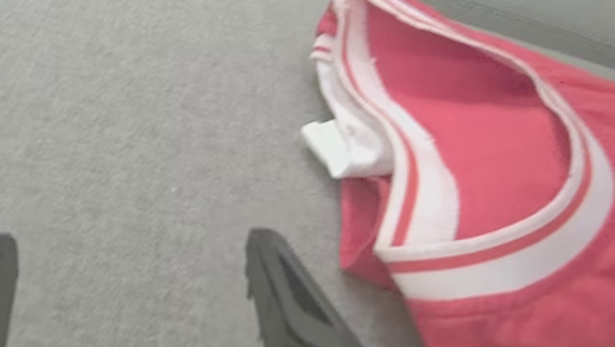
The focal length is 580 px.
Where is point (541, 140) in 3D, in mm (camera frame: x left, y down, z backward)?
(-79, -11, -234)

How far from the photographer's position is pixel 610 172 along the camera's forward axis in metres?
0.231

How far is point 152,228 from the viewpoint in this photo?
0.187 m

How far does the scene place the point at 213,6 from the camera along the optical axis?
326mm

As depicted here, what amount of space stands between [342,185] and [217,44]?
0.104 meters

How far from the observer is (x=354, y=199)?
0.228 m

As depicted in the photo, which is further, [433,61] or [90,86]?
[433,61]

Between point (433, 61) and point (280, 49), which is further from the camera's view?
point (280, 49)

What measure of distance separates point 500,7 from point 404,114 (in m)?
0.432

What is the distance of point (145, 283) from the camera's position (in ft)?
0.562

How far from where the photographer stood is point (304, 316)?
0.087m

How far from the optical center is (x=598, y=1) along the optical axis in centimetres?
69.9

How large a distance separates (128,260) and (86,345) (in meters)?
0.032

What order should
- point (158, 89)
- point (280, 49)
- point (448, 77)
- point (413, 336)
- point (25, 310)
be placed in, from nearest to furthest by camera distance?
1. point (25, 310)
2. point (413, 336)
3. point (158, 89)
4. point (448, 77)
5. point (280, 49)

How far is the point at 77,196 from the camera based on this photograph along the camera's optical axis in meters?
0.184

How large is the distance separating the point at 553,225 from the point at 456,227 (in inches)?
1.18

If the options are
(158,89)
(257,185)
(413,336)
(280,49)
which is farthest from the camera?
(280,49)

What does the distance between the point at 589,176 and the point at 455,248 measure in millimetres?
60

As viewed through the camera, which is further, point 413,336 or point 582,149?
point 582,149

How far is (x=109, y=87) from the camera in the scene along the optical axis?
233 millimetres

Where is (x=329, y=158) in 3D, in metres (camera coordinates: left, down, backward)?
(-0.007, -0.006, -0.235)

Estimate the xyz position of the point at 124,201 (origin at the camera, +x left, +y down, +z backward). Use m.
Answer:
(0.061, 0.009, -0.191)

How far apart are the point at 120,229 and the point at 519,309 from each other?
12.2 centimetres
